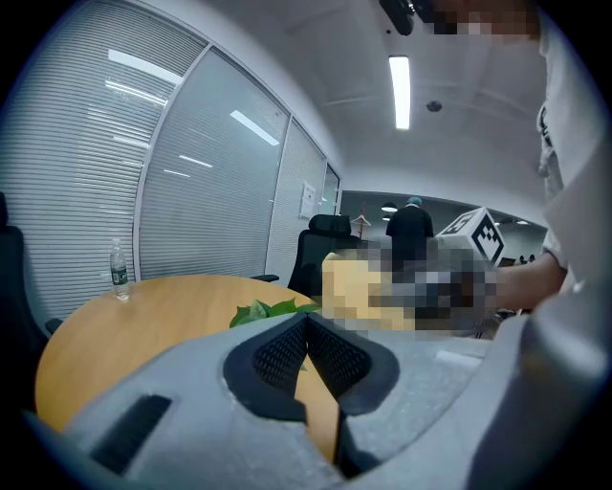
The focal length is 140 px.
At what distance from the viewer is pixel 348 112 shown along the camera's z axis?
2.33 metres

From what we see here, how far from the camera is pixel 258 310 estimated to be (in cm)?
24.5

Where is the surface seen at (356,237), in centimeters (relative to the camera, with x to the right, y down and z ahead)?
(35.6, -2.8, 101.1)

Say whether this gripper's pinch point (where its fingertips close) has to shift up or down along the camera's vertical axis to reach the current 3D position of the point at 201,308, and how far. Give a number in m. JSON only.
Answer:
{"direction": "down", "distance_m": 0.203}

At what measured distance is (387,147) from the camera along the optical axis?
2774 mm

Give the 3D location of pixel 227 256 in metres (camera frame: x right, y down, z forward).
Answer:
(-0.649, 0.125, 1.084)

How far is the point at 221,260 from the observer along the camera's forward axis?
1.04 metres

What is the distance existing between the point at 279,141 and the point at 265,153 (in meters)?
0.28

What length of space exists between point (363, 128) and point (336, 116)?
0.75m

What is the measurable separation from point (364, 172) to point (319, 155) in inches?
57.61

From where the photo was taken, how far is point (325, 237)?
113.2 cm

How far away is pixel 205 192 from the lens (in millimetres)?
844

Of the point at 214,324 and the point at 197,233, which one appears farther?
the point at 197,233

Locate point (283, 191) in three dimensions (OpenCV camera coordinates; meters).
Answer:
(-0.262, -0.559, 1.559)

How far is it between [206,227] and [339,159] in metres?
3.05

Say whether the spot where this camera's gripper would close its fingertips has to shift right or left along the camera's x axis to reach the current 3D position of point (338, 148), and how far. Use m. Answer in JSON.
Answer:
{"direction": "right", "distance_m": 0.691}

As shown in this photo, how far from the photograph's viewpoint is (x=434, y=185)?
2402 mm

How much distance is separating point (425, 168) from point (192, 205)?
399.4 cm

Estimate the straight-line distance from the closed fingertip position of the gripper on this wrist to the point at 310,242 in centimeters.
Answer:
107.2

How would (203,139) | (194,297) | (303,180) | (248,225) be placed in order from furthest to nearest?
(303,180) → (248,225) → (203,139) → (194,297)

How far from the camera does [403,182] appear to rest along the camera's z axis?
2.72 metres

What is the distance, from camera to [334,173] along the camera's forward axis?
2.89 m

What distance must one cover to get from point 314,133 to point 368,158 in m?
1.78

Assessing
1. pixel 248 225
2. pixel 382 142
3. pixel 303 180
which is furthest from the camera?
pixel 382 142

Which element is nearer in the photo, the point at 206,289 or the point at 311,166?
the point at 206,289

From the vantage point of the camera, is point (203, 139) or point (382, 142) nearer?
point (203, 139)

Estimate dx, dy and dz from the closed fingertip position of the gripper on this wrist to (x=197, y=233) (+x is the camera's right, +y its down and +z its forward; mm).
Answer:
(-756, -106, 740)
